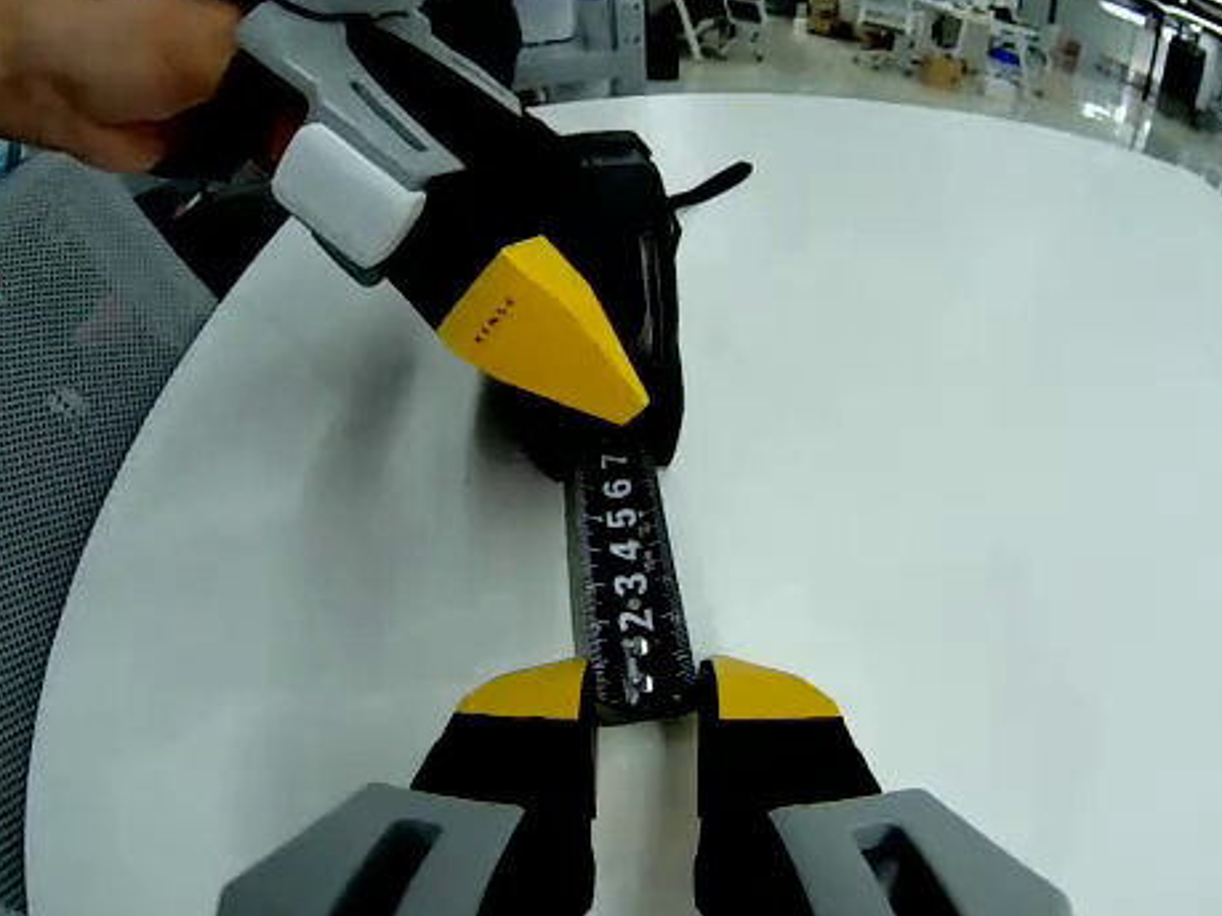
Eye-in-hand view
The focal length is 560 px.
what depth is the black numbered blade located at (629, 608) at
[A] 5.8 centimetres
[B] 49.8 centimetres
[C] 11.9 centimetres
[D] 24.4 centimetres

C

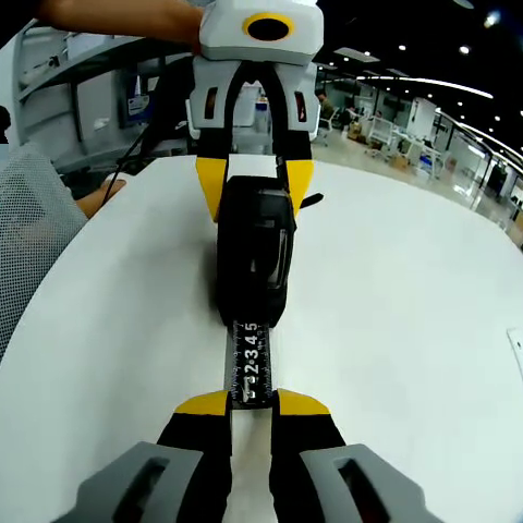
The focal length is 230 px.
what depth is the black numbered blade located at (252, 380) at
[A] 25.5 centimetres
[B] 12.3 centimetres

B

